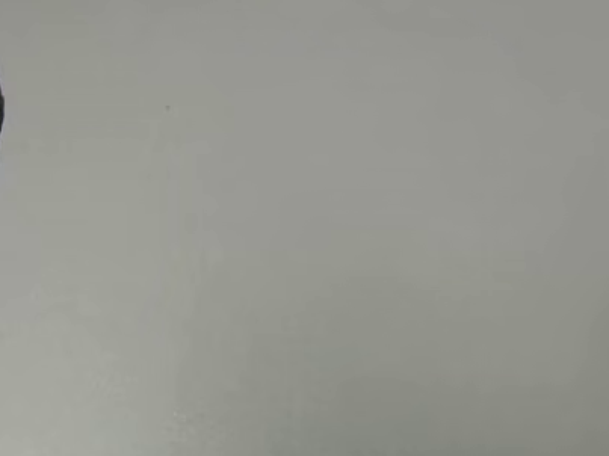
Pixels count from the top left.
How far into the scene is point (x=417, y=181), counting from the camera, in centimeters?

29.6 centimeters.

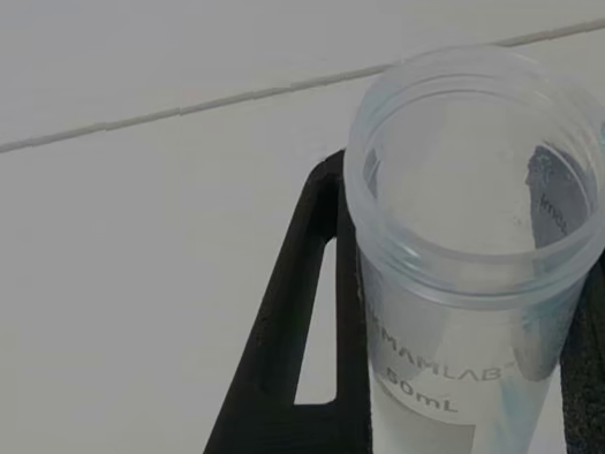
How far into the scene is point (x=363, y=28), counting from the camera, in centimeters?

41.4 centimeters.

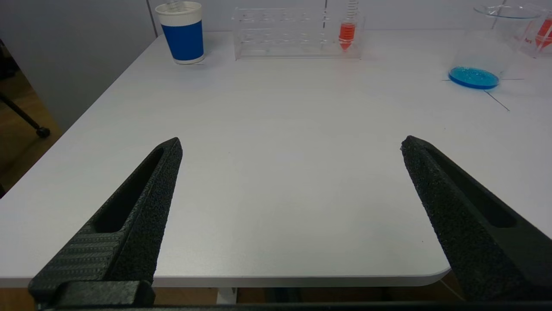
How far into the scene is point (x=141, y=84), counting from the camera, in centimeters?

46.5 centimeters.

